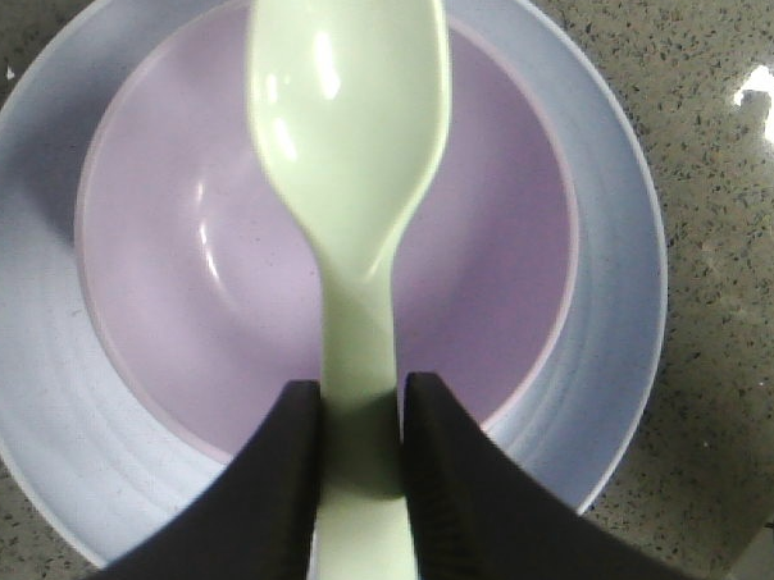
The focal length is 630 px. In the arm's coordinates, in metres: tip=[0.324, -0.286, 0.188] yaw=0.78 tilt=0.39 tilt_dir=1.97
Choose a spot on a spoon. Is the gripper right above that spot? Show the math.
Spoon: at (347, 146)
Going straight down, the gripper lands at: (363, 415)
Error right in the picture ≈ -0.003 m
Error up in the picture ≈ 0.052 m
Picture right, in the arm's axes = (cos(yaw), sin(yaw)) = (cos(0.78), sin(0.78)) = (0.711, 0.703)
Picture up, in the arm's axes = (-sin(yaw), cos(yaw)) = (-0.703, 0.711)
Move = error right * picture right + error up * picture up = -0.003 * (0.711, 0.703) + 0.052 * (-0.703, 0.711) = (-0.039, 0.035) m
Goal = tip + move = (0.324, -0.286) + (-0.039, 0.035) = (0.285, -0.251) m
Length of the move = sqrt((-0.039)^2 + 0.035^2) = 0.052 m
Lined up (within 0.02 m)? 0.052 >= 0.02, so no
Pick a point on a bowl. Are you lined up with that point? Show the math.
Bowl: at (194, 260)
Going straight down, the gripper lands at: (363, 415)
Error right in the picture ≈ -0.040 m
Error up in the picture ≈ 0.027 m
Picture right, in the arm's axes = (cos(yaw), sin(yaw)) = (cos(0.78), sin(0.78)) = (0.711, 0.703)
Picture up, in the arm's axes = (-sin(yaw), cos(yaw)) = (-0.703, 0.711)
Move = error right * picture right + error up * picture up = -0.040 * (0.711, 0.703) + 0.027 * (-0.703, 0.711) = (-0.047, -0.009) m
Goal = tip + move = (0.324, -0.286) + (-0.047, -0.009) = (0.277, -0.295) m
Length of the move = sqrt((-0.047)^2 + (-0.009)^2) = 0.048 m
Lined up (within 0.02 m)? 0.048 >= 0.02, so no
